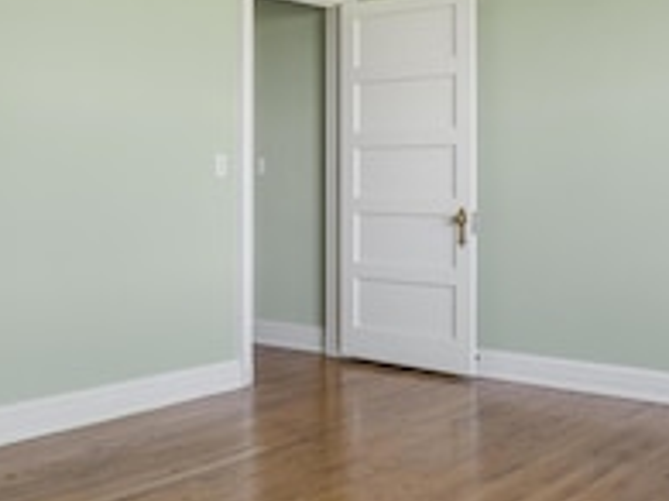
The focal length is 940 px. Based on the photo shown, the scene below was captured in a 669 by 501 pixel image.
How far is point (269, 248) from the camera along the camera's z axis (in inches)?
261

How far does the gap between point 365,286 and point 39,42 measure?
2.67m

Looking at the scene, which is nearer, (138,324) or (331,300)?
(138,324)

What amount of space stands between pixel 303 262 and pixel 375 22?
168 cm

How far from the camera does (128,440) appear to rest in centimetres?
416

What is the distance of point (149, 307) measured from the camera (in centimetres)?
477

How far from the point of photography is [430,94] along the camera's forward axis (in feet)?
18.5

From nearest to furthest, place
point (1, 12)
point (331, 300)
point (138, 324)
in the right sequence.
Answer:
point (1, 12)
point (138, 324)
point (331, 300)

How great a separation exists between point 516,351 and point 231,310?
165 cm

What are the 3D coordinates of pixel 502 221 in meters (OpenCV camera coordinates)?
(0.94, -0.18, 5.53)

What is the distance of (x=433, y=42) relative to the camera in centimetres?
562

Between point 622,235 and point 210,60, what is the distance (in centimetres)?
240

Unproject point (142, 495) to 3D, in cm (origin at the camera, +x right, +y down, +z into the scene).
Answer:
(-73, 91, 346)

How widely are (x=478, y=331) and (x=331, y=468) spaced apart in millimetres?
2011

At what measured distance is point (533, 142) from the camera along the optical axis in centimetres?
541

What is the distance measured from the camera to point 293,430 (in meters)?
4.41

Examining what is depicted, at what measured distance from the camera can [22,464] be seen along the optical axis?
377 centimetres

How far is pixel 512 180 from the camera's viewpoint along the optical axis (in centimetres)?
549

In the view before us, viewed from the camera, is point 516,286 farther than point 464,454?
Yes

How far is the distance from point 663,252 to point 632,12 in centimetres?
126

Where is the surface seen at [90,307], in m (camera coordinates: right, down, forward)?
(-1.20, 0.27, 4.46)

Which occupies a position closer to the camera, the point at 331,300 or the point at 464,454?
the point at 464,454

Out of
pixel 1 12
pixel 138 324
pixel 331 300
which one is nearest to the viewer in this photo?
pixel 1 12
